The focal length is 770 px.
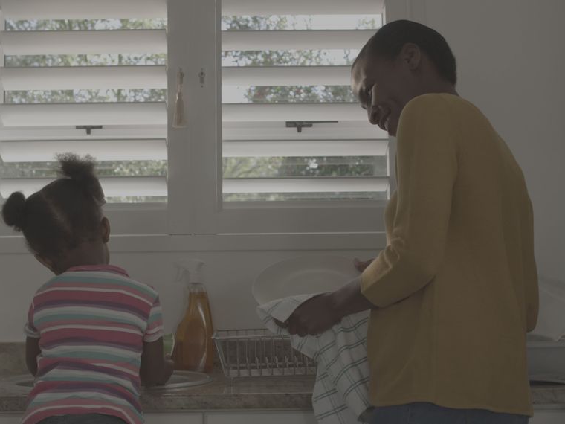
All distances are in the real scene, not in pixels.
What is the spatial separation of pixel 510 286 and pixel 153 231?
1156mm

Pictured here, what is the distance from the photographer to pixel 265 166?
84.6 inches

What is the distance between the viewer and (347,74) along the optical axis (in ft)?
7.04

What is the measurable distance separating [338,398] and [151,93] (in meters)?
1.09

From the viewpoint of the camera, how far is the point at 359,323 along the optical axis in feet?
4.78

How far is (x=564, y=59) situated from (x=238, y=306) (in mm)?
1137

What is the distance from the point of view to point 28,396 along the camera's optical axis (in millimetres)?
1481

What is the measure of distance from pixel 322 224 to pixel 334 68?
43 centimetres

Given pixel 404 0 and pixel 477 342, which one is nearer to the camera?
pixel 477 342

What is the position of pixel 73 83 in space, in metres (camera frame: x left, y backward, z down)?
(0.58, -2.13, -0.36)

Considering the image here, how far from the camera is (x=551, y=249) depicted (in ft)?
6.98

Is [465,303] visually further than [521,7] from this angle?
No

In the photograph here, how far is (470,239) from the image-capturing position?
116 centimetres

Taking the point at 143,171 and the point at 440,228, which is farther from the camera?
the point at 143,171

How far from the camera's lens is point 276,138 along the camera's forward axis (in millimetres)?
2141

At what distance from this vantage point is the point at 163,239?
6.81 ft

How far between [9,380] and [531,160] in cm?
147

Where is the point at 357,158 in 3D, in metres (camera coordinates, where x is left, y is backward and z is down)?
(-0.21, -2.18, -0.15)

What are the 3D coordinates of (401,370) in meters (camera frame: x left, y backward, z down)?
(-0.18, -1.18, 0.24)

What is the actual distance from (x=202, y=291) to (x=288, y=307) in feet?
1.88

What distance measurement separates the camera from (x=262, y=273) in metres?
1.89
